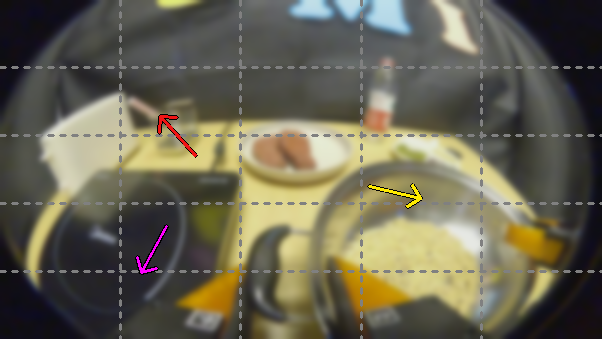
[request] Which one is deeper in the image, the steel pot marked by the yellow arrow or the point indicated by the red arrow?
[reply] The point indicated by the red arrow
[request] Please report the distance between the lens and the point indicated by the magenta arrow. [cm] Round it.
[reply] Approx. 10 centimetres
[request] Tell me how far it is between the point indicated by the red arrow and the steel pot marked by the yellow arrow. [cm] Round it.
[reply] Approx. 50 centimetres
